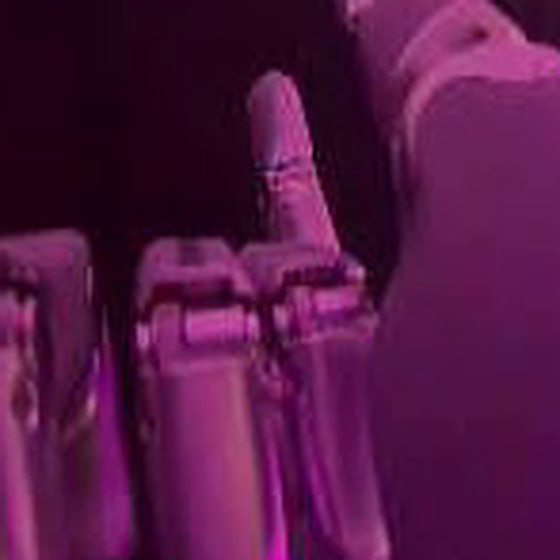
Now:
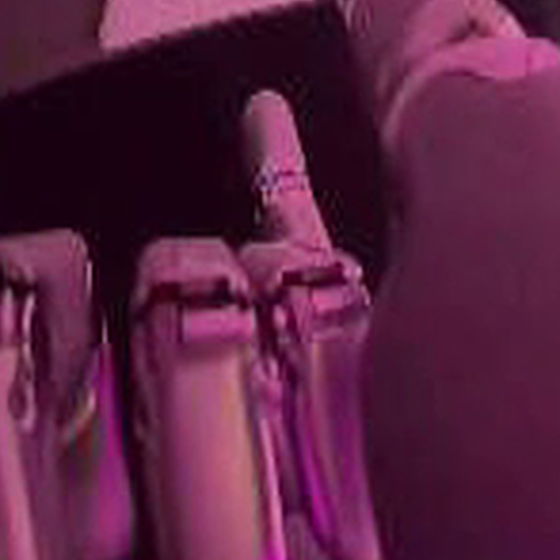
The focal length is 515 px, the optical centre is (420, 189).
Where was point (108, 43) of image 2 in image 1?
out of view
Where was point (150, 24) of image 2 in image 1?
out of view
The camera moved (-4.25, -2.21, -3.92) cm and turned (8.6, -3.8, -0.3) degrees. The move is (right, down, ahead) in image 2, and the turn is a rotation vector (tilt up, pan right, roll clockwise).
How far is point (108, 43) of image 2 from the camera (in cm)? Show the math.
Same point in image 1: out of view, so can't triangulate
Depth by eye ≈ 16.1 cm
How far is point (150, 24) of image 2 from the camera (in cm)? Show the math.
Same point in image 1: out of view, so can't triangulate
Depth by eye ≈ 17.0 cm
